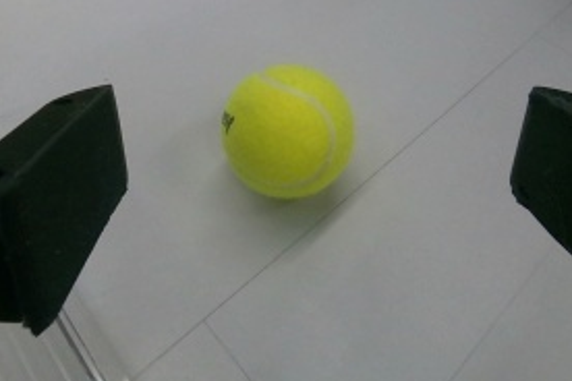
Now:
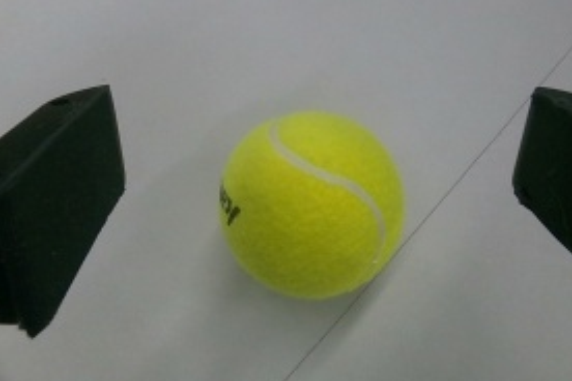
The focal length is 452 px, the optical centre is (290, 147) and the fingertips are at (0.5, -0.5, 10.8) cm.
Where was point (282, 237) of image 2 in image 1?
[261, 129]
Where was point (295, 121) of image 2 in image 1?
[276, 66]
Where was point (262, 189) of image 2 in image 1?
[248, 100]
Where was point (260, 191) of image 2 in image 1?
[247, 102]
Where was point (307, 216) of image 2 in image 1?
[278, 114]
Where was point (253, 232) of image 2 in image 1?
[242, 130]
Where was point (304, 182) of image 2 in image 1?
[277, 93]
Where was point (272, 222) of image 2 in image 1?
[255, 120]
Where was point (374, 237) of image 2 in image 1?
[325, 134]
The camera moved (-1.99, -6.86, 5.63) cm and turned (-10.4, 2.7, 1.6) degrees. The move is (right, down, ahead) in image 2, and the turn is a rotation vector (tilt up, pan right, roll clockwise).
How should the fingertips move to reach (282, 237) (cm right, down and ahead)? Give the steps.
In image 1: (261, 129)
Lens distortion: small
Without the rotation = (261, 129) rotated by (10.4, -2.7, -1.6) degrees = (237, 46)
Disparity in y = 46 - 237 = -191 px
Pixels from centre = 46 - 147 = -101 px
Depth = (focal length * move down - pixels from centre * move ahead) / disparity = (452 * (-6.86) - (-101) * 5.63) / (-191) = (-3100.72 - (-568.63)) / (-191) = -2532.09 / (-191) = 13.3 cm
Right of the camera = (x - centre x) * depth / focal length = (282 - 290) * 13.3 / 452 = -0.2 cm
Down from the camera = (y - centre y) * depth / focal length = (237 - 147) * 13.3 / 452 = 2.6 cm
From the fingertips = (right, down, depth) - fingertips = (-0.2, 2.6, 13.3) - (0.5, -0.5, 10.8) = (-0.7, 3.1, 2.5) cm
Between the fingers? no
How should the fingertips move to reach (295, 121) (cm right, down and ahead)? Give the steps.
In image 1: (276, 66)
Lens distortion: small
Without the rotation = (276, 66) rotated by (10.4, -2.7, -1.6) degrees = (250, -22)
Disparity in y = -22 - 121 = -143 px
Pixels from centre = -22 - 147 = -169 px
Depth = (focal length * move down - pixels from centre * move ahead) / disparity = (452 * (-6.86) - (-169) * 5.63) / (-143) = (-3100.72 - (-951.47)) / (-143) = -2149.25 / (-143) = 15.0 cm
Right of the camera = (x - centre x) * depth / focal length = (295 - 290) * 15.0 / 452 = 0.2 cm
Down from the camera = (y - centre y) * depth / focal length = (121 - 147) * 15.0 / 452 = -0.9 cm
From the fingertips = (right, down, depth) - fingertips = (0.2, -0.9, 15.0) - (0.5, -0.5, 10.8) = (-0.3, -0.4, 4.2) cm
Between the fingers? no
